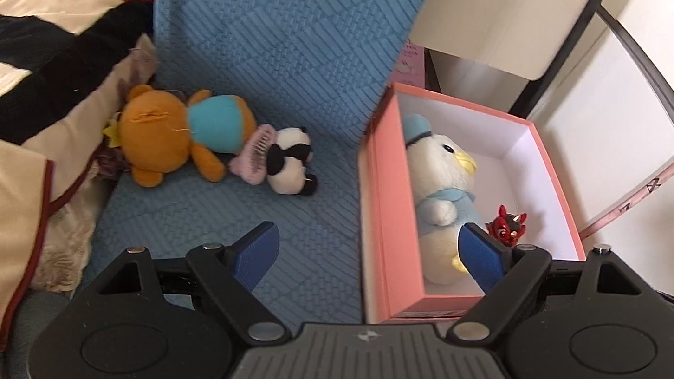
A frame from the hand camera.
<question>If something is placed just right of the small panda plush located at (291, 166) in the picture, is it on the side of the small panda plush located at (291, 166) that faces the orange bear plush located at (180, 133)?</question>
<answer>No</answer>
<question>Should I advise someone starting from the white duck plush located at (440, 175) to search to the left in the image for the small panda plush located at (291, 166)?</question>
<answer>Yes</answer>
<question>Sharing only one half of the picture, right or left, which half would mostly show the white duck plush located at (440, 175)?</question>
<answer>Right</answer>
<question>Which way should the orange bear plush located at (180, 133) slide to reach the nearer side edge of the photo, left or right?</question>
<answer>Left</answer>
